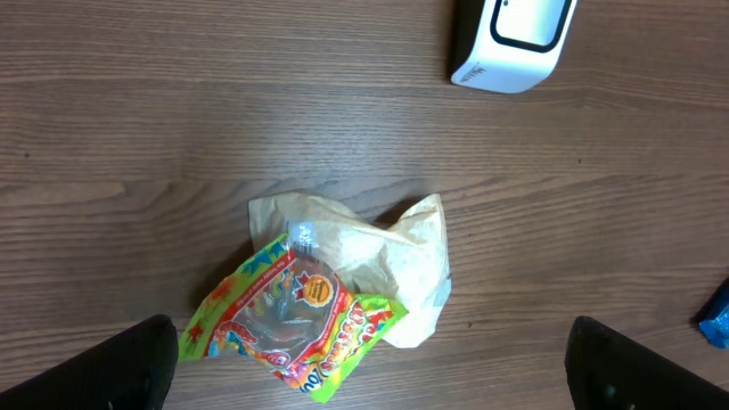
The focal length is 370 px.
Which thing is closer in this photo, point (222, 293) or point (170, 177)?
point (222, 293)

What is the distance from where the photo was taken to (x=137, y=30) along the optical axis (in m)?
0.316

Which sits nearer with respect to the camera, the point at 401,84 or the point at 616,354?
the point at 616,354

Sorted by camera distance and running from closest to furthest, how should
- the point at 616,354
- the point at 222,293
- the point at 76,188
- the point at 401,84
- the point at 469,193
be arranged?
the point at 616,354 < the point at 222,293 < the point at 76,188 < the point at 401,84 < the point at 469,193

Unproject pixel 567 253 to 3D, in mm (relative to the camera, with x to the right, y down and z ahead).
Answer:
(239, 56, 437)

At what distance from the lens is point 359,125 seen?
14.48 inches

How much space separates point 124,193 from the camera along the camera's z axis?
0.320 metres

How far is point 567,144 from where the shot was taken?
16.88 inches

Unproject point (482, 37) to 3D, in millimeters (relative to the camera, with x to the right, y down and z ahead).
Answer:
(102, -149, 325)

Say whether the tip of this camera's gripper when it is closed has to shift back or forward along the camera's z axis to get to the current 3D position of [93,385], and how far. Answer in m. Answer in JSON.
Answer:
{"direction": "back", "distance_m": 0.026}

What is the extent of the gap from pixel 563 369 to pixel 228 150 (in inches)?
17.90

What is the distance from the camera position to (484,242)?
409mm

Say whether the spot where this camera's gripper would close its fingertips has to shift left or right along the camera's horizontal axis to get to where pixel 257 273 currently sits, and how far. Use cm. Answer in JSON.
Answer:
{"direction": "left", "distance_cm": 8.3}

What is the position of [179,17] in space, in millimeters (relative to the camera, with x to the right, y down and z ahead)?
(-165, -166, 324)

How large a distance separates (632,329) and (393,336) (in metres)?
0.337

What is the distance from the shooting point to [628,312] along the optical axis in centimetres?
46.4

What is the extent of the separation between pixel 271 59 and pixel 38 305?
0.958ft

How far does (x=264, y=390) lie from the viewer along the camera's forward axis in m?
0.358

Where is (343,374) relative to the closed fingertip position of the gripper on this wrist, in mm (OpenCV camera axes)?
(-20, 118, 238)

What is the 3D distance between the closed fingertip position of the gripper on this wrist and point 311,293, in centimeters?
21.1

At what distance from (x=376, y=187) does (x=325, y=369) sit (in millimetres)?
175

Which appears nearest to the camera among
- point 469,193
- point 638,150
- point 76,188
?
point 76,188

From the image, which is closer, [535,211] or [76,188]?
[76,188]

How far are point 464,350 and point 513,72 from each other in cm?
29.6

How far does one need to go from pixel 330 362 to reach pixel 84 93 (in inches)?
12.09

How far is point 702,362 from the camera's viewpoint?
0.499m

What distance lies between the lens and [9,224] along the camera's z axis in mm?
300
